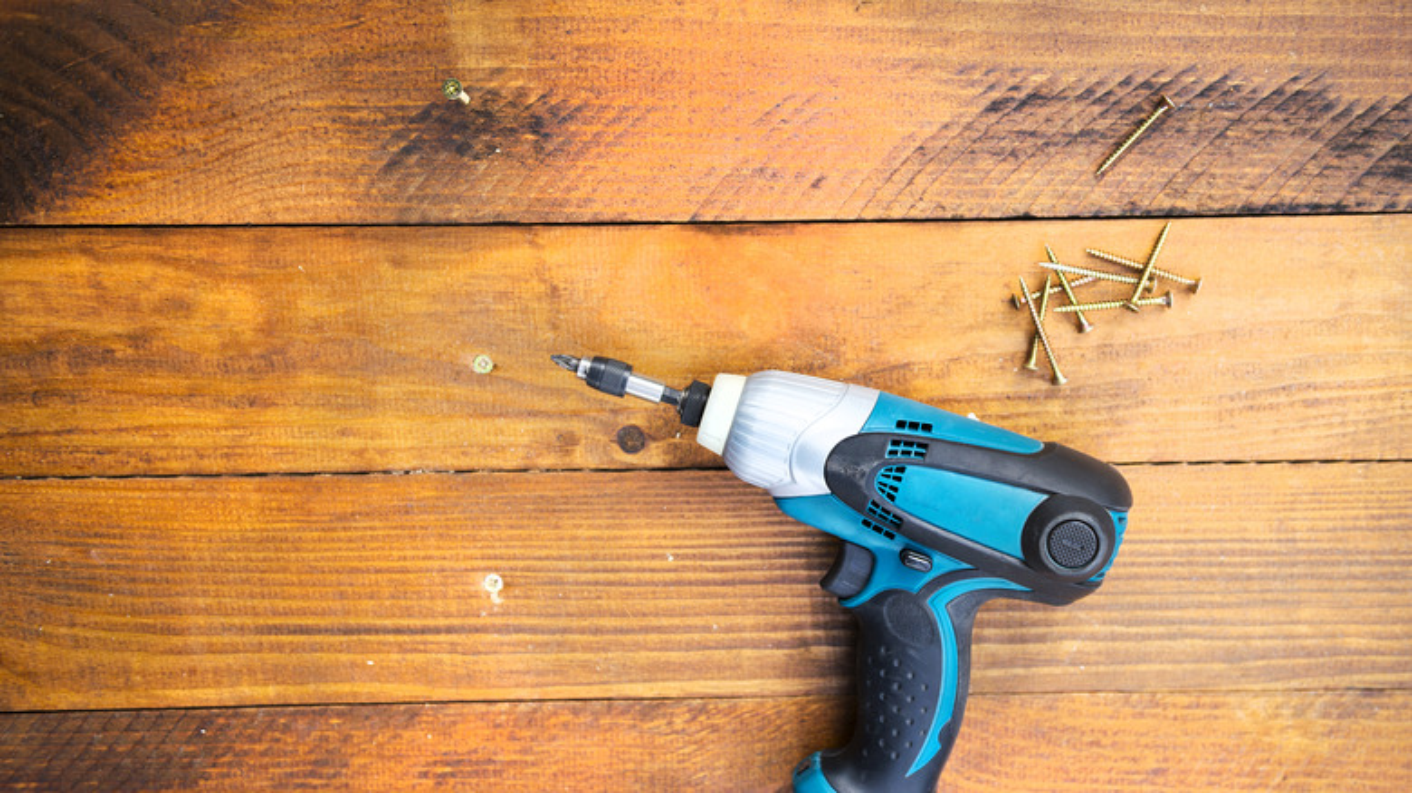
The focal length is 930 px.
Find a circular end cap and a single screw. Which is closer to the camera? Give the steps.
Circular end cap: at (1068, 538), depth: about 33.2 cm
Single screw: at (1116, 305), depth: about 38.9 cm
Depths: 33.2 < 38.9
Answer: circular end cap
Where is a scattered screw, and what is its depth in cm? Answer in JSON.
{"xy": [1139, 268], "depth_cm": 38.9}
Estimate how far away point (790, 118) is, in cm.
38.9
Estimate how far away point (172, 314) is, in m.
0.390
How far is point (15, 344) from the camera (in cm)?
38.9
